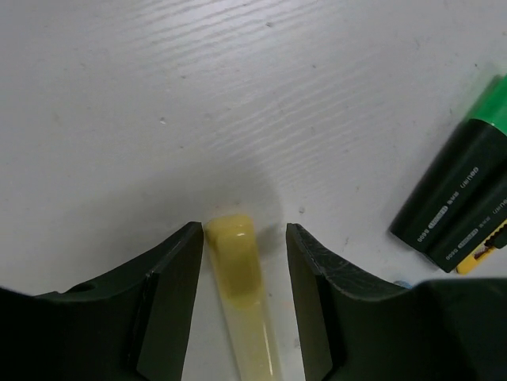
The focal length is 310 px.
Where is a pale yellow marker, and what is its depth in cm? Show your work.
Pixel: (230, 234)
Edges: (222, 304), (265, 296)
Apparent size = sqrt((265 - 222)^2 + (304 - 296)^2) = 44 px
True size: about 2.3 cm
Depth = focal length * true size / apparent size = 310 * 2.3 / 44 = 16.2 cm
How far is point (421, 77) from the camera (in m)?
0.16
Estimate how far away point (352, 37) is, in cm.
14.7
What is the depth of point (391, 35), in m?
0.15
